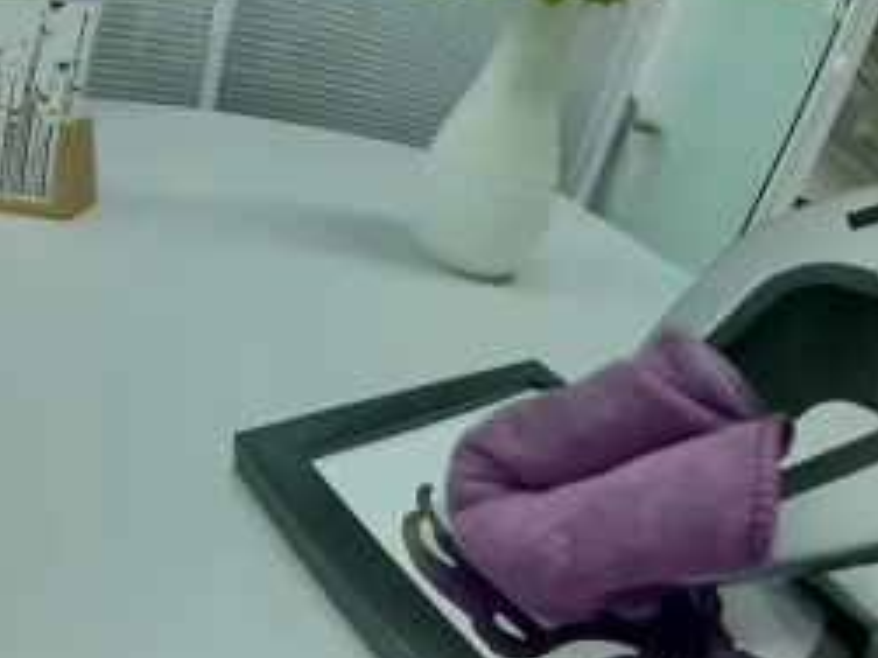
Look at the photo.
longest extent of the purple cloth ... 8.3 cm.
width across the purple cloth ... 5.4 cm.
